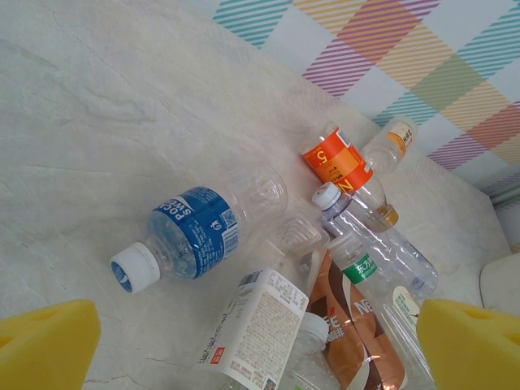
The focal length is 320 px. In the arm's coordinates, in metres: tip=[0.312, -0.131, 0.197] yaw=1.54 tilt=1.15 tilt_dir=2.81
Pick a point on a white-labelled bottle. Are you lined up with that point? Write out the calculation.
White-labelled bottle: pixel (383, 152)
Going straight down, the gripper lands at: (111, 372)
Gap right in the picture ≈ 0.303 m
Gap up in the picture ≈ 0.300 m
Picture right, in the arm's axes = (cos(yaw), sin(yaw)) = (cos(1.54), sin(1.54)) = (0.031, 1.000)
Picture up, in the arm's axes = (-sin(yaw), cos(yaw)) = (-1.000, 0.031)
Move = gap right · picture right + gap up · picture up = 0.303 · (0.031, 1.000) + 0.300 · (-1.000, 0.031) = (-0.291, 0.312) m
Target = tip + move = (0.312, -0.131) + (-0.291, 0.312) = (0.021, 0.181) m
Length of the move = √((-0.291)² + 0.312²) = 0.427 m
Lined up (within 0.02 m)? 0.427 ≥ 0.02, so no
